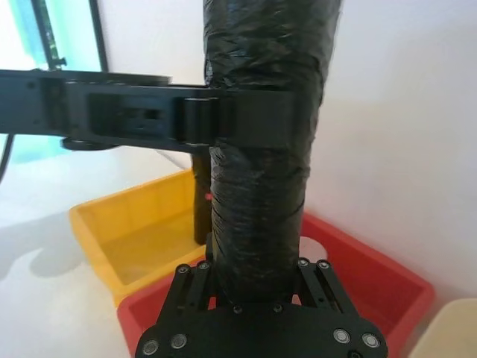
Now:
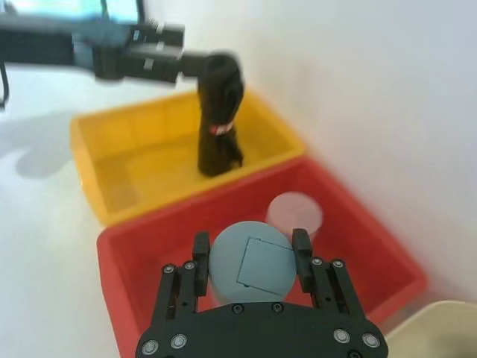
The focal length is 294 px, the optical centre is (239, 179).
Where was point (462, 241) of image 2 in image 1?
[448, 244]
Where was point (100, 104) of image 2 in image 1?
[89, 198]
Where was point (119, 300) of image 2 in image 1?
out of view
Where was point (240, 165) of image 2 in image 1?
hidden
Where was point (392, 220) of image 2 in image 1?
[385, 245]
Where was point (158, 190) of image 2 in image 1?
[160, 266]
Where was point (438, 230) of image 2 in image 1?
[426, 241]
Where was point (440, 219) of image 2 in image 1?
[424, 231]
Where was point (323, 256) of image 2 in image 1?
hidden
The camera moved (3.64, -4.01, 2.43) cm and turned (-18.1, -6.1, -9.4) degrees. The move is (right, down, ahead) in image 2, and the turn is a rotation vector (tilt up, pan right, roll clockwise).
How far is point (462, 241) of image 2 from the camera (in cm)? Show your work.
In image 1: (448, 244)
Lens distortion: small
With the camera's turn undone = (448, 244) rotated by (18.1, 6.1, 9.4) degrees = (483, 189)
Parallax in y = 189 − 241 = -52 px
Pixels from centre = 189 − 179 = 10 px
Depth = (focal length × move down − pixels from centre × move ahead) ÷ parallax = (294 × (-4.01) − 10 × 2.43) ÷ (-52) = (-1178.94 − 24.3) ÷ (-52) = -1203.24 ÷ (-52) = 23.1 cm
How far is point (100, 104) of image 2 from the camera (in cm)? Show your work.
In image 1: (89, 198)
Lens distortion: small
With the camera's turn undone = (89, 198) rotated by (18.1, 6.1, 9.4) degrees = (128, 83)
Parallax in x = 128 − 100 = 28 px
Pixels from centre = 128 − 239 = -111 px
Depth = (focal length × move right − pixels from centre × move ahead) ÷ parallax = (294 × 3.64 − (-111) × 2.43) ÷ 28 = (1070.16 − (-269.73)) ÷ 28 = 1339.89 ÷ 28 = 47.9 cm
